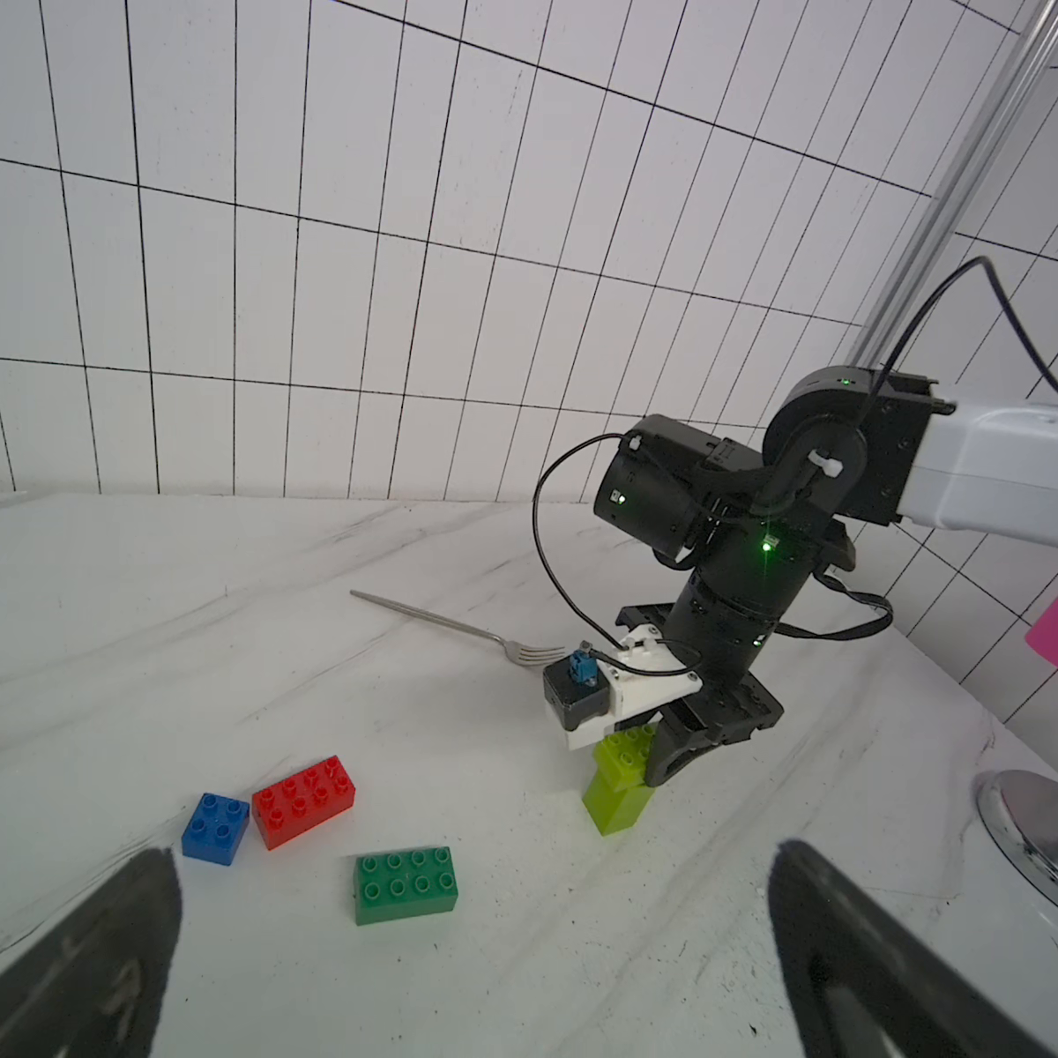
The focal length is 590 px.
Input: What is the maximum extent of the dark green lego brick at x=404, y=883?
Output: 63 millimetres.
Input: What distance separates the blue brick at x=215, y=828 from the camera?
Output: 366 millimetres.
